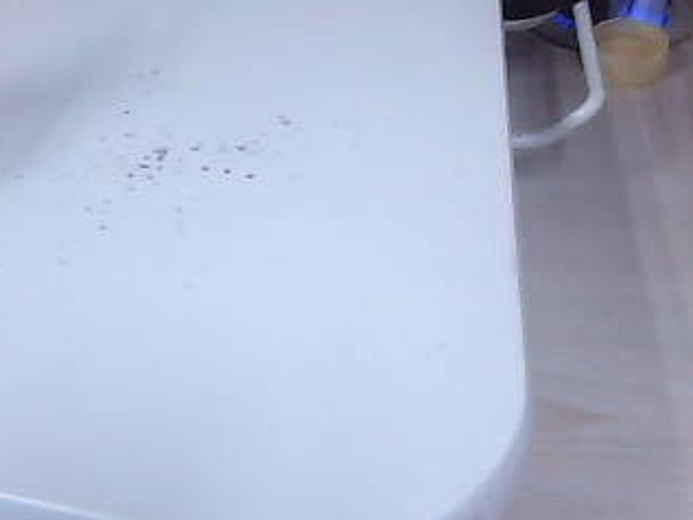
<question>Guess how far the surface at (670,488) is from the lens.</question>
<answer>26.1 centimeters.</answer>
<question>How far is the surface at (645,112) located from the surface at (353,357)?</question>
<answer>22.3 centimeters.</answer>
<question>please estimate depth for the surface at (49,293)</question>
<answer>23.6 centimeters.</answer>
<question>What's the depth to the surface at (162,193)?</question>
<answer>26.6 centimeters.</answer>
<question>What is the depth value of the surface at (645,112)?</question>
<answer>39.4 centimeters.</answer>
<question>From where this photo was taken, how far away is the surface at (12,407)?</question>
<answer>20.9 centimeters.</answer>
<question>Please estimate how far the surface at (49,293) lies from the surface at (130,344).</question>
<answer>2.8 centimeters.</answer>
